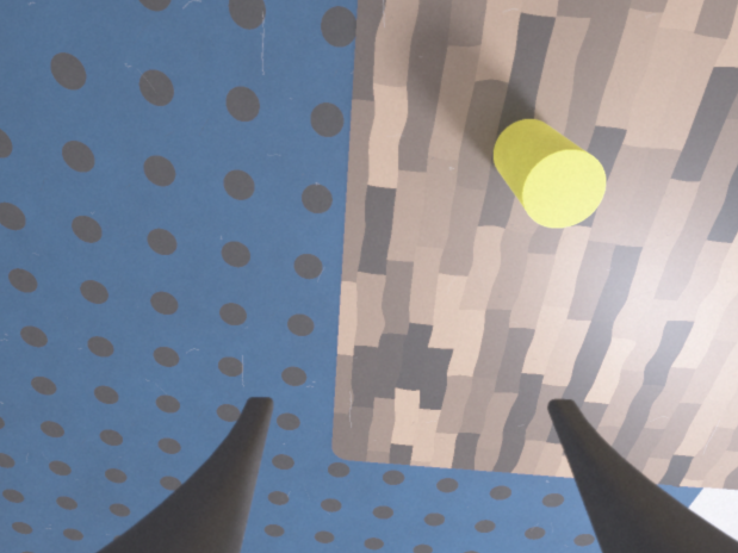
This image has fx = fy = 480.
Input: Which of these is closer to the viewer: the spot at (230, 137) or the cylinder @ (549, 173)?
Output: cylinder @ (549, 173)
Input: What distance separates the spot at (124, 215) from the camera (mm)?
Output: 274
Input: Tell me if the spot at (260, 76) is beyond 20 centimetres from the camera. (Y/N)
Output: Y.
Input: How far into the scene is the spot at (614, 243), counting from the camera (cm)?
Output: 27.3
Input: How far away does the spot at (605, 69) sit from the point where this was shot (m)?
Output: 0.229
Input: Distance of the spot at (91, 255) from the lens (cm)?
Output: 28.8
